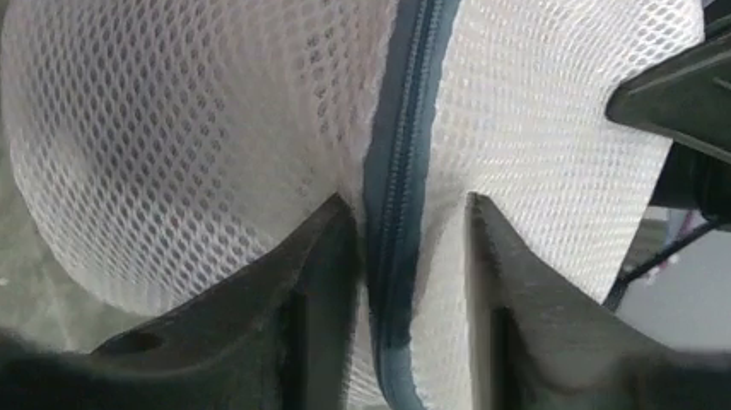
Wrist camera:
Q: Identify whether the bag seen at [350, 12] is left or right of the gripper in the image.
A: Pretty sure it's left.
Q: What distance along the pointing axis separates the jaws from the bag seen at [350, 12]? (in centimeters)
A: Approximately 1.8 cm.
